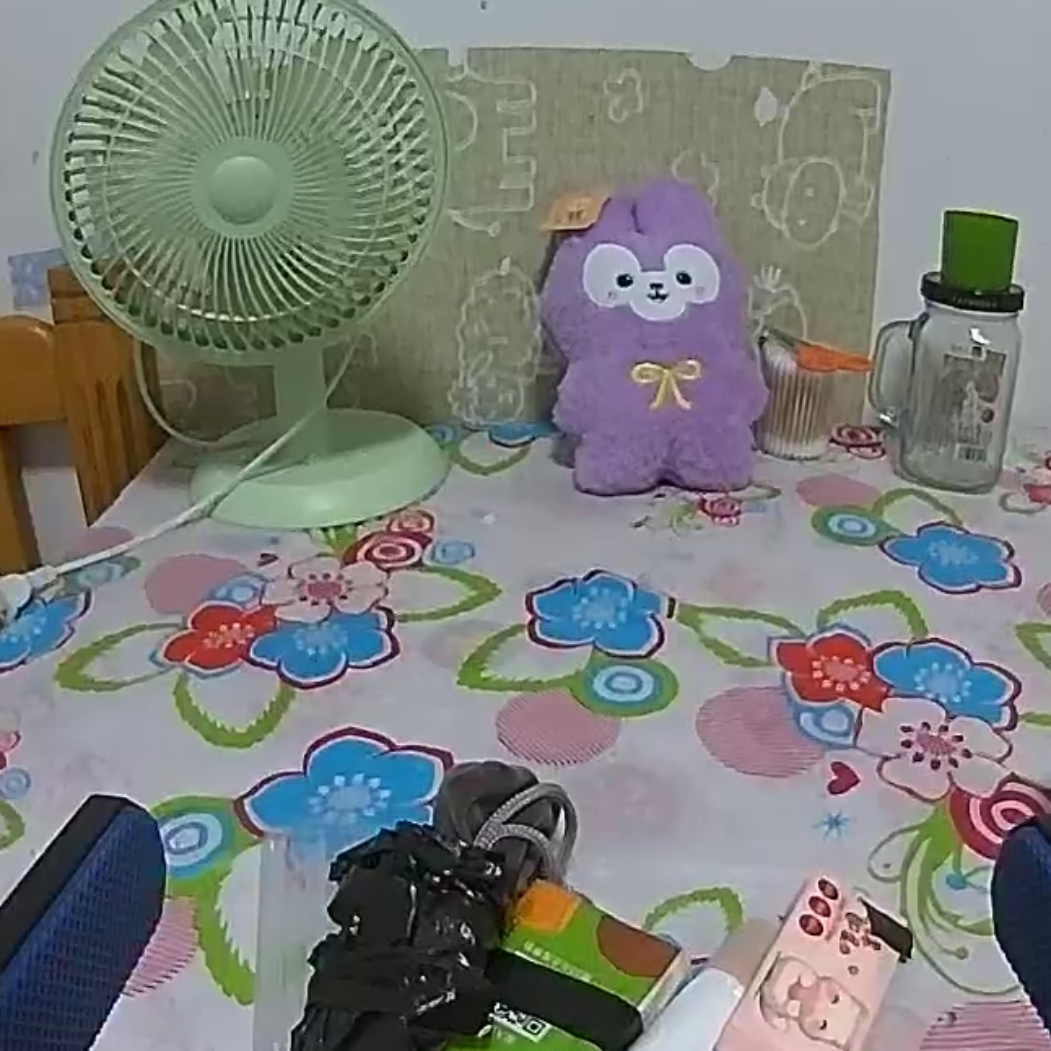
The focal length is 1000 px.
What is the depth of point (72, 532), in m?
0.782
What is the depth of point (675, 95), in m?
0.685
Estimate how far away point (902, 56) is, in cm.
67.4
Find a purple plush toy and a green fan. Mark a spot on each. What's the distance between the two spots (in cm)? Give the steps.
Purple plush toy: pixel (640, 303), depth ≈ 64.2 cm
Green fan: pixel (251, 148), depth ≈ 46.7 cm
Difference in the image plane ≈ 21.3 cm
Depth difference = 64.2 - 46.7 = 17.5 cm
Total distance = sqrt(difference in the image plane^2 + depth difference^2) = sqrt(21.3^2 + 17.5^2) = 27.6 cm
